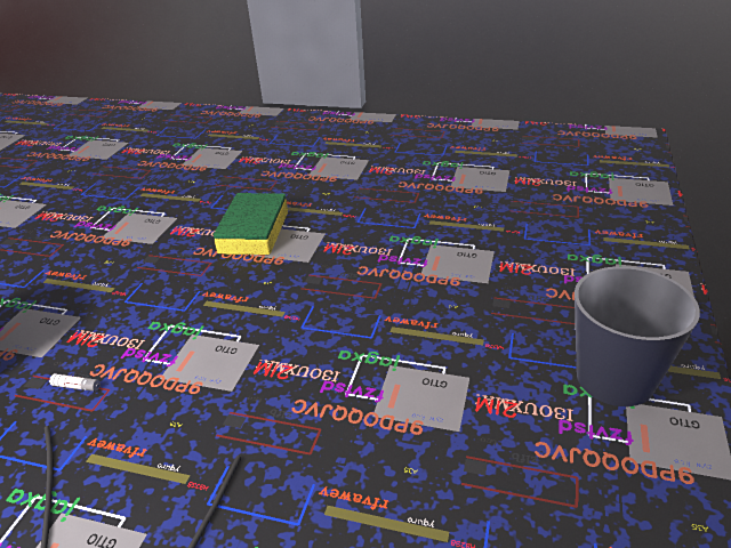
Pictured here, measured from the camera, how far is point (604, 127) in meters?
0.95

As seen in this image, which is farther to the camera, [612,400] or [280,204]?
[280,204]

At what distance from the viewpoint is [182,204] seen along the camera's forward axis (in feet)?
2.70

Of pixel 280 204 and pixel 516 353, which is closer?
pixel 516 353

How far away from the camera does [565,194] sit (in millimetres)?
790

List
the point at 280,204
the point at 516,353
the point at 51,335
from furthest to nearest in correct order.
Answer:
the point at 280,204, the point at 51,335, the point at 516,353

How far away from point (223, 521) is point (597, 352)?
30.6cm

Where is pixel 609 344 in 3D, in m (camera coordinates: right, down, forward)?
(0.182, 0.053, 0.466)

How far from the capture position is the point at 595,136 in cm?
92.3

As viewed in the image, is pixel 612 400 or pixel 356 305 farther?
pixel 356 305

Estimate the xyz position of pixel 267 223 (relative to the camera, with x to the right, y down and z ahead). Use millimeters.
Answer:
(-113, -59, 720)

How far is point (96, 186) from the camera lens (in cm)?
87.9

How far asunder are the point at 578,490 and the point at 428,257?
1.025 feet

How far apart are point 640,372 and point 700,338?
13.4 centimetres

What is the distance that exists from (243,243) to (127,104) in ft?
1.94

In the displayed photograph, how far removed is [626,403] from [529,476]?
0.11m

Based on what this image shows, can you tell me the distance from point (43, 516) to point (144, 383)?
138mm

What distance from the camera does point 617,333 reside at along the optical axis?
17.88 inches

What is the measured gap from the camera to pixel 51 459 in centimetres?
49.3

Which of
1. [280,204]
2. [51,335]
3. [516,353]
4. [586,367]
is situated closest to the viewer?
[586,367]

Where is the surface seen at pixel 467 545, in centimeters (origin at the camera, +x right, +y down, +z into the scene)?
(6.9, 18.3, 42.0)

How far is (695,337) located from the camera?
56.9 cm

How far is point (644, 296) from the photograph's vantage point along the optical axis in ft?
1.71
